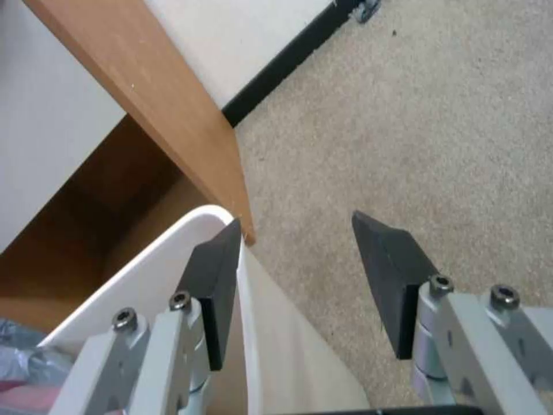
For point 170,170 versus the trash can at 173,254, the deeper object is point 170,170.
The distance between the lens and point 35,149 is 356mm.
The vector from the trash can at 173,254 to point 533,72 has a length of 530mm.
